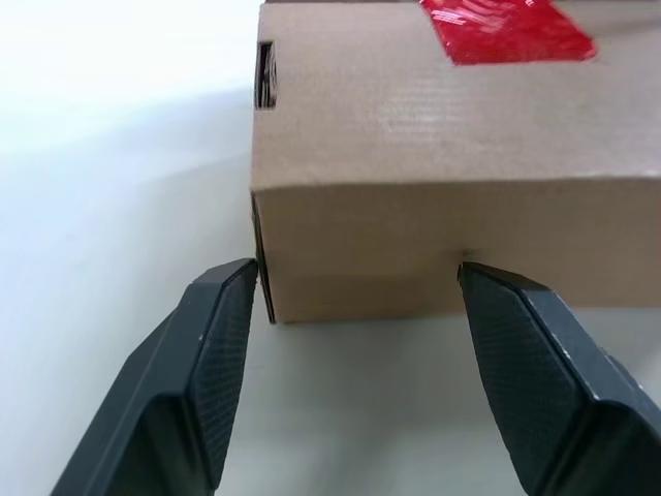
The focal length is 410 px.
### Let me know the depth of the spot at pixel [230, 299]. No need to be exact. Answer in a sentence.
From the viewpoint of this photo, the spot at pixel [230, 299] is 8cm away.

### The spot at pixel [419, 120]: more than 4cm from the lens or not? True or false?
True.

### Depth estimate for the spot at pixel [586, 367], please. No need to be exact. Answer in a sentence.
The spot at pixel [586, 367] lies at roughly 6cm from the camera.

